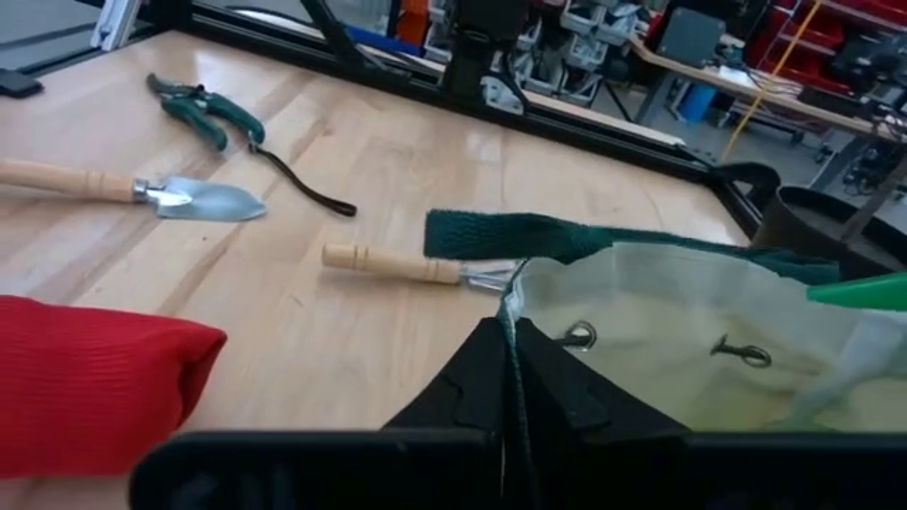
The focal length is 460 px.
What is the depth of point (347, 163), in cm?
41.9
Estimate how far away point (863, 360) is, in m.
0.154
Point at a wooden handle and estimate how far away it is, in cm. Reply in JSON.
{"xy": [379, 261], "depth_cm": 30.4}
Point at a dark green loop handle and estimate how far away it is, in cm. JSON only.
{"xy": [224, 108], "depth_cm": 40.9}
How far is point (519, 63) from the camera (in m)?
1.970
